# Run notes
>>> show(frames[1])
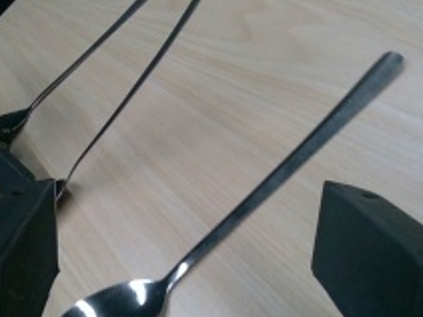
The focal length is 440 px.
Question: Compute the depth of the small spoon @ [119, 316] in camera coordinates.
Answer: around 17.0 cm

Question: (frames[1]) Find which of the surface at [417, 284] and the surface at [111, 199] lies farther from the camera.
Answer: the surface at [111, 199]

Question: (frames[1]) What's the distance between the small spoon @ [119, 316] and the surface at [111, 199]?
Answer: around 6.9 cm

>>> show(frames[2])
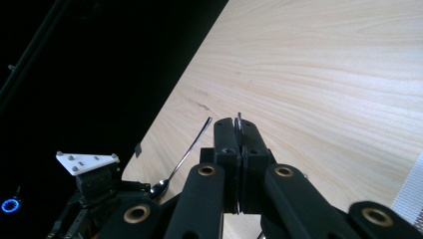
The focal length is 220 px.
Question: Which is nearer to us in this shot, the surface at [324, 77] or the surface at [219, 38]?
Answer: the surface at [324, 77]

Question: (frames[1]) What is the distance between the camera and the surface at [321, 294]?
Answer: around 15.3 cm

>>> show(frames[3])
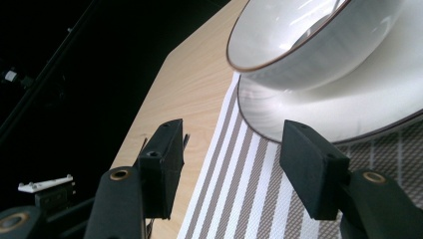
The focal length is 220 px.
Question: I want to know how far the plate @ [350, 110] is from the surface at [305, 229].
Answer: around 8.2 cm

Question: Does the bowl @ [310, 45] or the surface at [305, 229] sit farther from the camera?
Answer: the surface at [305, 229]

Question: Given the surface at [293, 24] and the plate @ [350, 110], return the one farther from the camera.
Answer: the surface at [293, 24]

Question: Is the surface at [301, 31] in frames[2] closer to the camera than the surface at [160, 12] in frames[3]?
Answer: yep

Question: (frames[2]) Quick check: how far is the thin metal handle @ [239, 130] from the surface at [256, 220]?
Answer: around 16.4 cm

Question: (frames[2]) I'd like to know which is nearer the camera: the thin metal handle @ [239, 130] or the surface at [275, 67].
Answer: the thin metal handle @ [239, 130]

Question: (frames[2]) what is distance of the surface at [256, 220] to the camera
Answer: around 22.6 cm

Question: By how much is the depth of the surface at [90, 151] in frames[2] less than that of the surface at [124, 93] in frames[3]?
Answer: 20.4 cm

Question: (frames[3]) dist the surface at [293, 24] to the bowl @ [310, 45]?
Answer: around 9.2 cm

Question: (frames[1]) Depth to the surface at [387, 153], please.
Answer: around 17.1 cm

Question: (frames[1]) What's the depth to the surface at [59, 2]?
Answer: around 39.9 cm

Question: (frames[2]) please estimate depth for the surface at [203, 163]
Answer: around 7.6 cm

